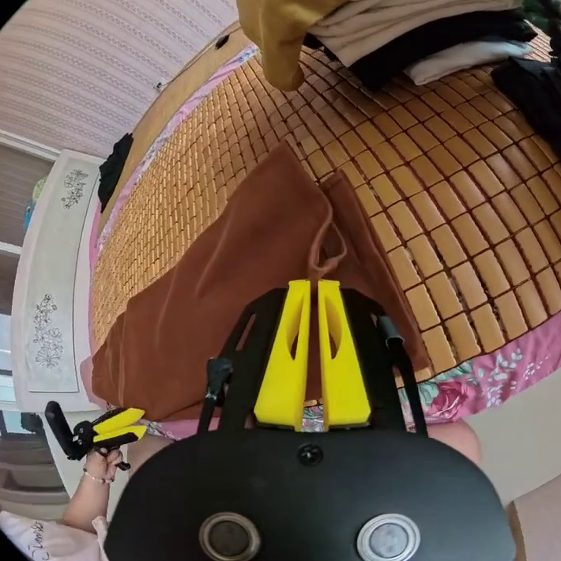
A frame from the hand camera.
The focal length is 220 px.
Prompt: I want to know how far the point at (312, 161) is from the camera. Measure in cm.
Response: 29.0 cm.

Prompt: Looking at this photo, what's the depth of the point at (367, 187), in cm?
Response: 23.9 cm.

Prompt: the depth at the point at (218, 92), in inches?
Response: 22.2 in.

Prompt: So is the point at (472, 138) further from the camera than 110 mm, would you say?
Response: Yes.

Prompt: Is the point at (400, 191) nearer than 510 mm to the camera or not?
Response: Yes.

